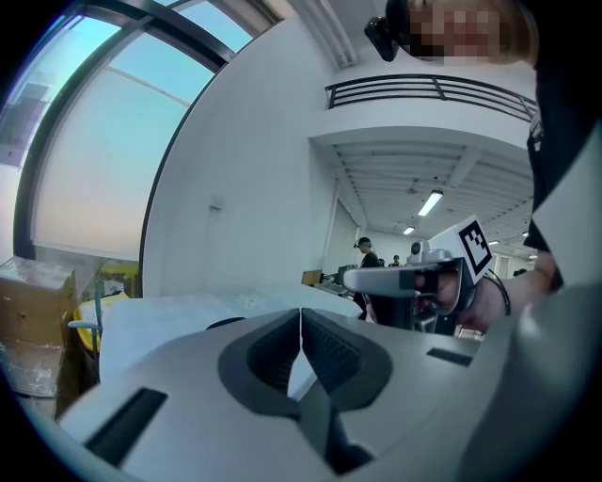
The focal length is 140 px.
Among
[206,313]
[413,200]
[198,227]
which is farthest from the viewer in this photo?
[413,200]

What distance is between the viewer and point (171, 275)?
0.642m

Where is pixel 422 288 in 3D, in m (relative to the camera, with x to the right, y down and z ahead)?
(0.123, 0.050, 0.114)

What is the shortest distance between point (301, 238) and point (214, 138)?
1322 mm

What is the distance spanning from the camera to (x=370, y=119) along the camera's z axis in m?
1.123

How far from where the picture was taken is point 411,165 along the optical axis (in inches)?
66.26

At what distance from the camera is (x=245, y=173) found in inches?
37.83

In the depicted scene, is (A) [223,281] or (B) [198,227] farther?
(A) [223,281]

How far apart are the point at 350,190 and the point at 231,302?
308.4 centimetres

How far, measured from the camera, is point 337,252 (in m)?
3.211

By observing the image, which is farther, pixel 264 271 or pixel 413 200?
pixel 413 200

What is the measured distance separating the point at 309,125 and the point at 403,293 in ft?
6.603

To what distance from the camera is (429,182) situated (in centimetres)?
187.7

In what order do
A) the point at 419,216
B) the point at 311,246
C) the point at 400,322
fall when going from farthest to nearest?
1. the point at 419,216
2. the point at 311,246
3. the point at 400,322

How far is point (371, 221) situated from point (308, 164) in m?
4.108

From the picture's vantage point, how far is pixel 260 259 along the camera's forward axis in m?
1.224

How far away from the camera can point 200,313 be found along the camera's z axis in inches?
17.57

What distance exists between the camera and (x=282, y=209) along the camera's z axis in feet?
4.479

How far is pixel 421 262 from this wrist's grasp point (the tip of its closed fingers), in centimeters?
15.0

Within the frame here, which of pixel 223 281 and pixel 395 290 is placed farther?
pixel 223 281

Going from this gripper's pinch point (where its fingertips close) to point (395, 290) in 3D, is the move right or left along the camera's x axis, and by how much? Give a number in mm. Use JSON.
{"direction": "right", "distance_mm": 84}

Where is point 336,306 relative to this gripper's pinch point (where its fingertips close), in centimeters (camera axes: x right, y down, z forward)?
(21.3, 36.9, 72.3)

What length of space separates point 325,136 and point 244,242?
148.3 cm

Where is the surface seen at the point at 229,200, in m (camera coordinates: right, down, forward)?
(-0.493, -0.268, 0.907)

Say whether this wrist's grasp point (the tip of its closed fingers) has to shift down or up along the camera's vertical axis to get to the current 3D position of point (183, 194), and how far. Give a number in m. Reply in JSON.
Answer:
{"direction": "up", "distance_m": 0.309}

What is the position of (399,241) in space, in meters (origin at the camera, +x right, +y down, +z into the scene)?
(3.318, 0.066, 4.250)

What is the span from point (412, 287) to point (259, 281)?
4.214ft
